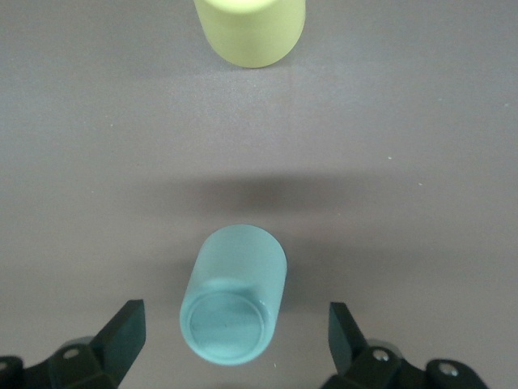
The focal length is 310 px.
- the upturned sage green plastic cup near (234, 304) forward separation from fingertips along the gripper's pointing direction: 0.012 m
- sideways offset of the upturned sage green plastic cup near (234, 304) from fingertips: 0.004 m left
